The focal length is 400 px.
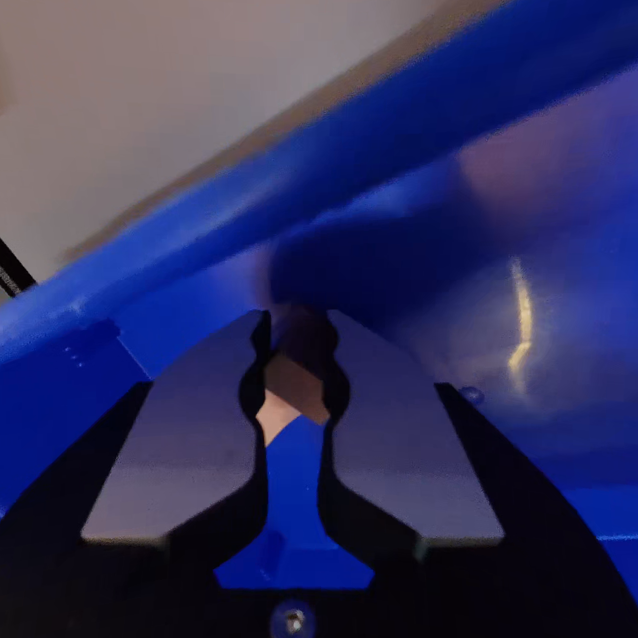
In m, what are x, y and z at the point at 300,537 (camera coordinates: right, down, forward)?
(-0.012, 0.130, 0.228)

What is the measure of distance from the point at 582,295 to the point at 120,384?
17.6 centimetres

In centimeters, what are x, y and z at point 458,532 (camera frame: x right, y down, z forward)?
(2.2, 3.4, 6.2)

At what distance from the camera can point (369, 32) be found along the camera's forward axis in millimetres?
108

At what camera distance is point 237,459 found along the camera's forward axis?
0.238ft

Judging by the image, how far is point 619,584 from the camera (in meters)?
0.057

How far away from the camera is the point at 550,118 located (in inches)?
4.26

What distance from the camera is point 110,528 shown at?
59 millimetres

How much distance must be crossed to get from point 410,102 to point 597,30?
0.016m

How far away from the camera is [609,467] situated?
15.7 centimetres

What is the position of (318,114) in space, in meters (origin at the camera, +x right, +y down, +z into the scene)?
(-0.001, -0.057, 0.118)

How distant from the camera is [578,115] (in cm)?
10.7

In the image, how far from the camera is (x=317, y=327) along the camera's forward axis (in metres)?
0.138

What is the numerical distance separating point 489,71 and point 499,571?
0.063m

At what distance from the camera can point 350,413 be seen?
3.31 inches
